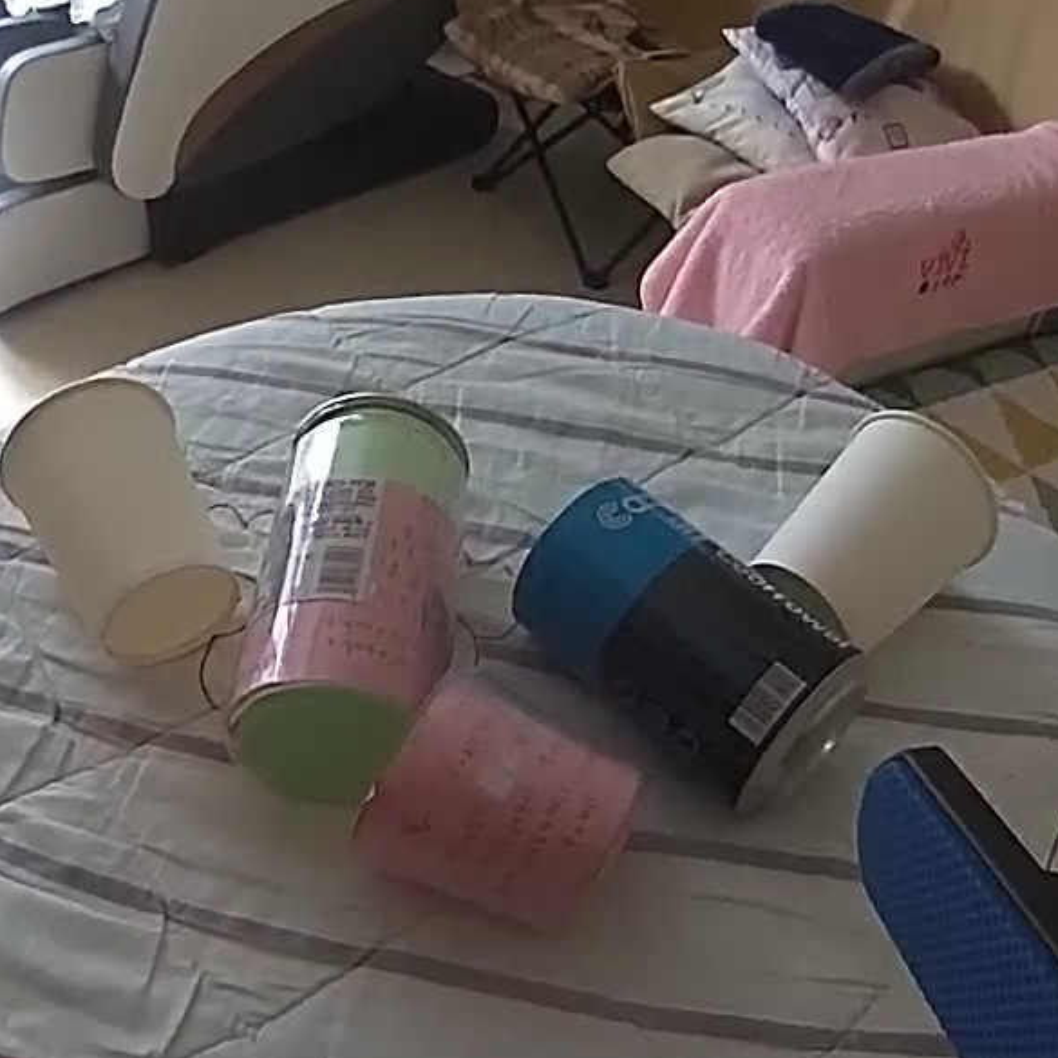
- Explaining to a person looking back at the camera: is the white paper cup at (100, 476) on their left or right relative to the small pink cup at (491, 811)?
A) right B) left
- A)
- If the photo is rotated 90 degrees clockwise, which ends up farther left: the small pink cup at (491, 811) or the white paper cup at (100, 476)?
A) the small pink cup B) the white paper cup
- A)
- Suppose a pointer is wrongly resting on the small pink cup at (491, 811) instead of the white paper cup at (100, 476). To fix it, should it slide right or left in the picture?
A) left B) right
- A)
